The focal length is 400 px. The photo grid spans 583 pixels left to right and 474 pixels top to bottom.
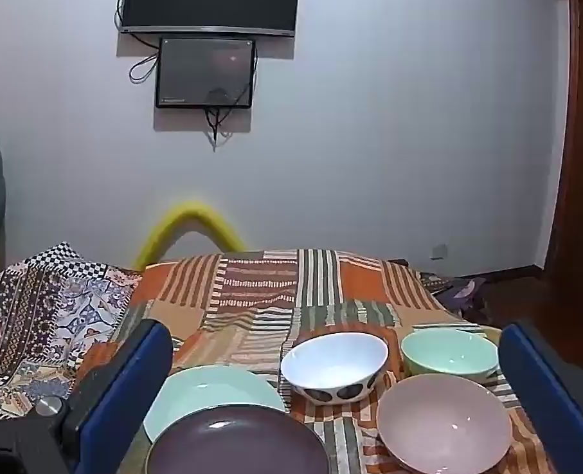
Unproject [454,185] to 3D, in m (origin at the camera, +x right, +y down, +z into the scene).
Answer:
(0.856, -0.267, 1.950)

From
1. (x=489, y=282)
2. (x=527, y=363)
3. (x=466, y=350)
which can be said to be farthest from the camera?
(x=489, y=282)

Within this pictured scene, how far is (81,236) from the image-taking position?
5.239ft

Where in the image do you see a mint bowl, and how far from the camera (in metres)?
[449, 352], 0.554 metres

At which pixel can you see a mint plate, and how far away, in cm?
(208,395), 51.3 cm

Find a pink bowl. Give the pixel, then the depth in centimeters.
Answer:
(444, 431), 41.6 centimeters

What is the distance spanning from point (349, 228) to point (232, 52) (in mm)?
970

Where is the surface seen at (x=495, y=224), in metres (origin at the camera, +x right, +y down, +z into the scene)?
(1.194, -0.063, 2.106)

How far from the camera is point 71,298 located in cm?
90.2

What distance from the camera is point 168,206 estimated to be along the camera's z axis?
1.65 m

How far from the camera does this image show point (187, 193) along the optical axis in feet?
5.43

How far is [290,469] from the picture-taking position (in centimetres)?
37.4

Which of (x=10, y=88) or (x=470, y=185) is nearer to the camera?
(x=10, y=88)

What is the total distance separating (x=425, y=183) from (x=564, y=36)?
1.39m

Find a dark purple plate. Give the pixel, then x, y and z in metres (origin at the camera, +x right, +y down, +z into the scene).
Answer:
(237, 469), at (-0.065, 0.252, 0.373)

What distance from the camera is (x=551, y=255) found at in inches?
83.19

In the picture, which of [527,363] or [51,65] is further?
[51,65]

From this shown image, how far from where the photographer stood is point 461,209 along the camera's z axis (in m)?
2.01

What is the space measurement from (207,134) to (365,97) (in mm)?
728

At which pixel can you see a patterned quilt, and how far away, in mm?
(35, 328), 816 mm

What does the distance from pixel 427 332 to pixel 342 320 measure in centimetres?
19.9

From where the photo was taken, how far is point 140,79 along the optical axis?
1.46 meters
